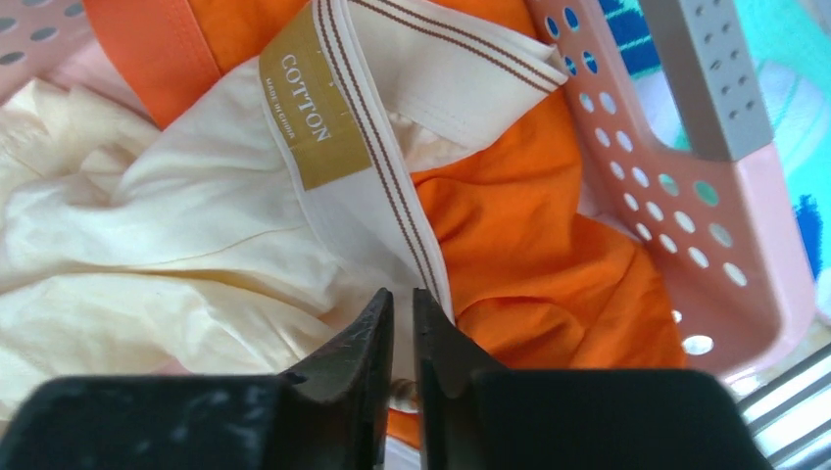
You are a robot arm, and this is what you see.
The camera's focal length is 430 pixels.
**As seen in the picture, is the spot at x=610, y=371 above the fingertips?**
No.

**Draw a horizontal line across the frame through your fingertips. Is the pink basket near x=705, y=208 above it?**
Yes.

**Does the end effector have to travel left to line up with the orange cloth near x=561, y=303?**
No.

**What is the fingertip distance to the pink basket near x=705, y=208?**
The pink basket near x=705, y=208 is 97 millimeters away.

